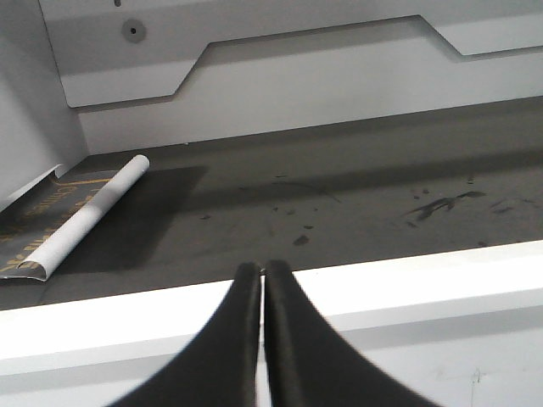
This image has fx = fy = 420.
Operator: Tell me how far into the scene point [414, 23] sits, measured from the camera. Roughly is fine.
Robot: Roughly 102 centimetres from the viewpoint.
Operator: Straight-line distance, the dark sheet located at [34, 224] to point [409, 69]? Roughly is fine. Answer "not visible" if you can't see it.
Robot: Looks like 91 centimetres.
